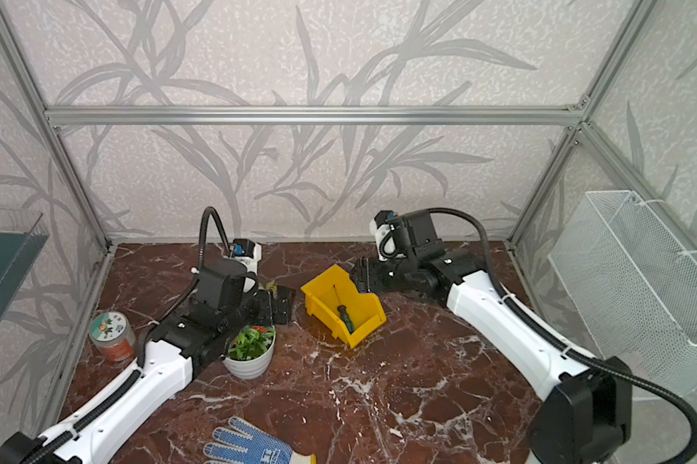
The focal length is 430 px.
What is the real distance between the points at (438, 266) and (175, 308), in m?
0.380
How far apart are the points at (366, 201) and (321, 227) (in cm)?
14.9
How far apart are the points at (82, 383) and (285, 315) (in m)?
0.540
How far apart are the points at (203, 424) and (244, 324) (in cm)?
33.0
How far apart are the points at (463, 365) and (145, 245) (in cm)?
89.1
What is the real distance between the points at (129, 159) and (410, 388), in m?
0.860
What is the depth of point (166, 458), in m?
0.858
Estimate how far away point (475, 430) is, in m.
0.894
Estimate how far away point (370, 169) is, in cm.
110.5
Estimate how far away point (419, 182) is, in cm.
113.9
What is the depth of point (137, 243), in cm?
124.0
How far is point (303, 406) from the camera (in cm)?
92.8
